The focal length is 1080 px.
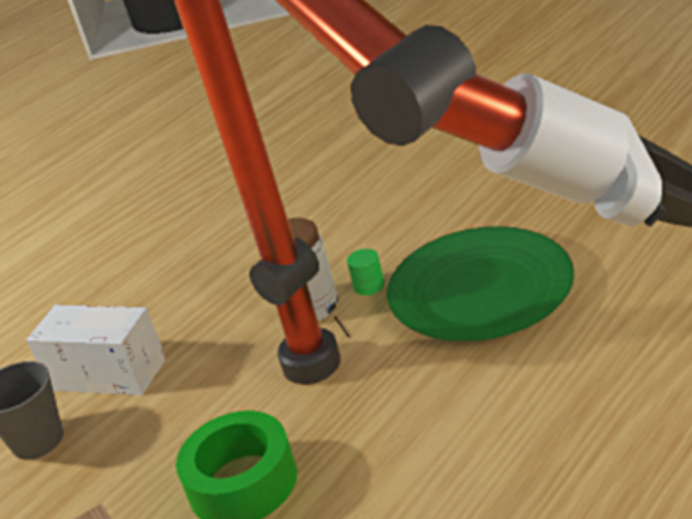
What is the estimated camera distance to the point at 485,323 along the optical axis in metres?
1.256

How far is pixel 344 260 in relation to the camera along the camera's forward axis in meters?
1.434

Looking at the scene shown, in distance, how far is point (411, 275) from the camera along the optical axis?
4.432ft

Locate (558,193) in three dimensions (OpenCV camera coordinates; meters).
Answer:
(0.137, -0.043, 0.686)

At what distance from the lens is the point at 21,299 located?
1520mm

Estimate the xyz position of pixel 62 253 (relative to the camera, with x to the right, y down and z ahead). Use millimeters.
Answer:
(-410, -10, 1601)

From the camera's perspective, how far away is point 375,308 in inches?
52.50

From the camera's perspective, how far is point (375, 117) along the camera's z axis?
636 mm

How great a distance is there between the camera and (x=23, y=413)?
3.917 ft

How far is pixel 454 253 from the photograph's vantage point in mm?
1377

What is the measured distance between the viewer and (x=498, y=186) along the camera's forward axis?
1504mm

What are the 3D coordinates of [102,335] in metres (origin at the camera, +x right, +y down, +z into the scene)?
(-0.279, 0.087, 1.267)

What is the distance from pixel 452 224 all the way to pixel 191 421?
44.6 cm

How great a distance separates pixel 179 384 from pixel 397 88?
76.0cm
